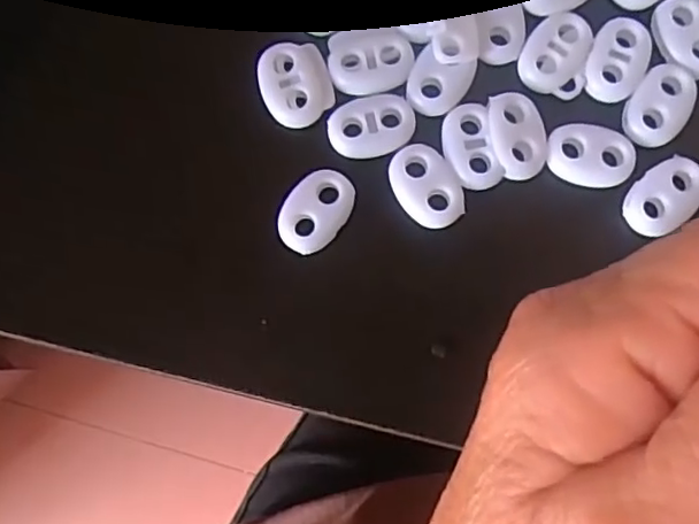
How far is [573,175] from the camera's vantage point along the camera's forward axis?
0.18 m

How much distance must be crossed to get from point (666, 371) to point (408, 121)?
9.9 cm

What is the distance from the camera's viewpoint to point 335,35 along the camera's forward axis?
0.18 meters

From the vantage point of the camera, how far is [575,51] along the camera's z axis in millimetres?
180

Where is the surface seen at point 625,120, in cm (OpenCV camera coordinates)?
(7.1, -3.7, 17.8)

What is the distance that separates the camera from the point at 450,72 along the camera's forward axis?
0.590 feet

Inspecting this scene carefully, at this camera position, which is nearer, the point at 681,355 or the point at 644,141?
the point at 681,355

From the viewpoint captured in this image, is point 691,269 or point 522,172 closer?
point 691,269

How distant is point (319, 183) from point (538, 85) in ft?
0.21

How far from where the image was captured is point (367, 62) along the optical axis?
0.595 feet

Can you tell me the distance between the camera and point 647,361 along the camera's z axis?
4.07 inches

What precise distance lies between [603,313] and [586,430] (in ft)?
0.06

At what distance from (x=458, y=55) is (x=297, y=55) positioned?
4.2cm

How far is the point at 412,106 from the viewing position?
18.1 centimetres

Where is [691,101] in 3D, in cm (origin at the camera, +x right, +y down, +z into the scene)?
(8.9, -4.2, 17.8)

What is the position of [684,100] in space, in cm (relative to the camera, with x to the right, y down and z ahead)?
(8.6, -4.2, 17.7)

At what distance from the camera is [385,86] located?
0.18m

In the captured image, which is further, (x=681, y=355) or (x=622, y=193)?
(x=622, y=193)

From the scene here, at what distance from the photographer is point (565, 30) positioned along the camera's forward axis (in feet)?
0.59

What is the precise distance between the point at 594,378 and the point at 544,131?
91 millimetres
